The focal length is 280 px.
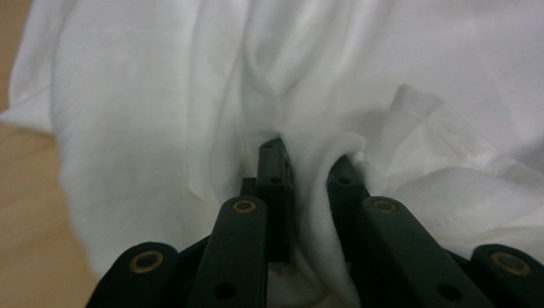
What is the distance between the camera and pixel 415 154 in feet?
0.37

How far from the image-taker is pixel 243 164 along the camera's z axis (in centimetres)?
10.9

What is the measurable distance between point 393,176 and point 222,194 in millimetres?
66

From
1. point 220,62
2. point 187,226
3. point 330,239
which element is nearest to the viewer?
point 330,239

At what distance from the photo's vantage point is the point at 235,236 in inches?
2.47

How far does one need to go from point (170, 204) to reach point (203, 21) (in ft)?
0.32

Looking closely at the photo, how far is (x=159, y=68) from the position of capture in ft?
0.46

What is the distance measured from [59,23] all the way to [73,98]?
0.223 ft

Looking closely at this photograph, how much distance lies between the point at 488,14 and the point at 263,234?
0.15 metres

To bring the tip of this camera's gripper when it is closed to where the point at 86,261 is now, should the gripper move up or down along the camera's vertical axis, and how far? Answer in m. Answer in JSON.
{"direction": "down", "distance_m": 0.035}

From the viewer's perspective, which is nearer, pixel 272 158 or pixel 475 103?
pixel 272 158

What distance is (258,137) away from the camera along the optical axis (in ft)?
0.36

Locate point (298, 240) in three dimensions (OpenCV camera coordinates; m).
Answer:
(0.008, 0.027, 0.087)

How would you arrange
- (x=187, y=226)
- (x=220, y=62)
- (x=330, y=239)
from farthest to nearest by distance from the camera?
(x=220, y=62) → (x=187, y=226) → (x=330, y=239)

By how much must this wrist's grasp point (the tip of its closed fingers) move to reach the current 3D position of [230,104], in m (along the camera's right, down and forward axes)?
(-0.028, -0.029, 0.007)

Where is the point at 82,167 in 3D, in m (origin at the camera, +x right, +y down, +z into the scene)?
(-0.078, 0.005, 0.113)

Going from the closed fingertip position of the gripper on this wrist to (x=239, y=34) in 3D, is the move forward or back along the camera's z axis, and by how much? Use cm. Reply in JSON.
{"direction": "forward", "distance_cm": 3.1}

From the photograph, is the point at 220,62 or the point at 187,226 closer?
the point at 187,226

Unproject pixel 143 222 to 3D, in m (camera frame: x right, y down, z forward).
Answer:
(-0.049, 0.026, 0.105)

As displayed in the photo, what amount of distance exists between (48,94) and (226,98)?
91 millimetres

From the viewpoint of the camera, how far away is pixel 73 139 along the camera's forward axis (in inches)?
4.67

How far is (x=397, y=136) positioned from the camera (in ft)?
0.38

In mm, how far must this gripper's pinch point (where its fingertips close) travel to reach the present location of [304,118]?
27

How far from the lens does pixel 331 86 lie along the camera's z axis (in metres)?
0.13

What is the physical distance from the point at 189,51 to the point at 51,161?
0.286 feet

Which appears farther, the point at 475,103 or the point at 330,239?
the point at 475,103

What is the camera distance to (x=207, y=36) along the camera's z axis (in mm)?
142
